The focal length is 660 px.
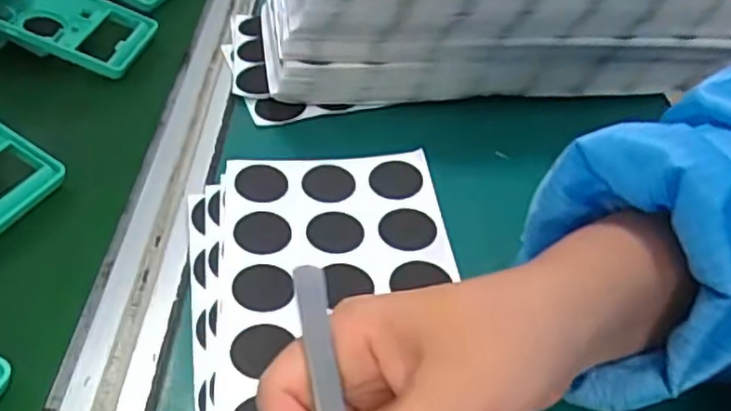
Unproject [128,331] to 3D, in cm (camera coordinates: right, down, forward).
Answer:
(-10.8, 5.8, 28.9)

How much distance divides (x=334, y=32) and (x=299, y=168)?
0.278ft

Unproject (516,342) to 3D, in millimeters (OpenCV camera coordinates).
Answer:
(46, 43, 212)

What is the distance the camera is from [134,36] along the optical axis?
0.490 metres

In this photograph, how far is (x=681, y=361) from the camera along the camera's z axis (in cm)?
23.7

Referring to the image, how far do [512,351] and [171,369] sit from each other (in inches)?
5.78

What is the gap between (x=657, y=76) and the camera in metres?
0.462

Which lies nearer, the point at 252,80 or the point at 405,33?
the point at 405,33

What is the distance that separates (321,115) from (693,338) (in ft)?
0.867

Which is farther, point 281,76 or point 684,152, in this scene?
point 281,76

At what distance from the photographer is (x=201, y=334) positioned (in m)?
0.291

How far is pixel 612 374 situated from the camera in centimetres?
25.8

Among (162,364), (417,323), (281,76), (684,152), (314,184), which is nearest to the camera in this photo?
(417,323)

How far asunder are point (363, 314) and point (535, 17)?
0.259 m

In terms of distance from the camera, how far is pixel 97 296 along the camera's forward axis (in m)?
0.315

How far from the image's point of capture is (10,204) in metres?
0.340

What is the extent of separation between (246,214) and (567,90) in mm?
245

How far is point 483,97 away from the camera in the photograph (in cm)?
45.5

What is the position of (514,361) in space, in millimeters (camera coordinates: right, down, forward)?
(45, 48, 209)

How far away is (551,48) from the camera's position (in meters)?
0.425

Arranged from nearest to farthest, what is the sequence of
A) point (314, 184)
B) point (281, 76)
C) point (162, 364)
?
point (162, 364) → point (314, 184) → point (281, 76)

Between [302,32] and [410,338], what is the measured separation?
23.6 centimetres

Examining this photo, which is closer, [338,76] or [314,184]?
[314,184]
